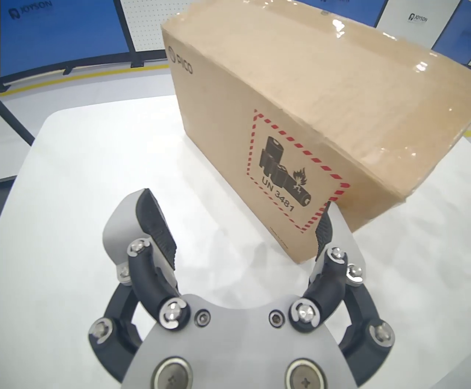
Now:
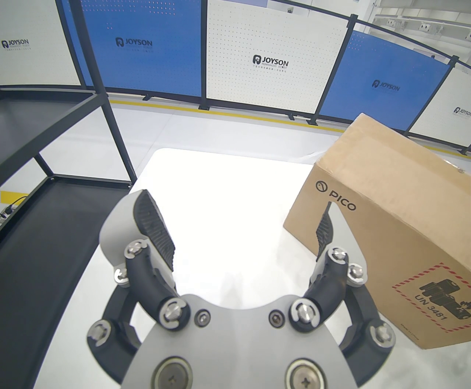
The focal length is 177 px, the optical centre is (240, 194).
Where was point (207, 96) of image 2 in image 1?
[136, 49]
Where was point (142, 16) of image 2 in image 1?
out of view
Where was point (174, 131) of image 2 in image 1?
[109, 101]
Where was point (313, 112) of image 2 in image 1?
hidden
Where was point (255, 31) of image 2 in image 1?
out of view
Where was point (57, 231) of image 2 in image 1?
out of view
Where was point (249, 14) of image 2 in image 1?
out of view
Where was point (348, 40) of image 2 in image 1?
out of view
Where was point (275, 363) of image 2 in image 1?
on the gripper
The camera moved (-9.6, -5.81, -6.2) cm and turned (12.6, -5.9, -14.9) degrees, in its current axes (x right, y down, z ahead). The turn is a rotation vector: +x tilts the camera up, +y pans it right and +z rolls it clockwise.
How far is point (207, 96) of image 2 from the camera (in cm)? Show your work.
In image 1: (136, 49)
Lens distortion: too large to triangulate
Depth by eye ≈ 222.2 cm
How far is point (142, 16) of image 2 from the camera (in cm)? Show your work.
In image 1: out of view, so can't triangulate
Depth by eye ≈ 162.0 cm
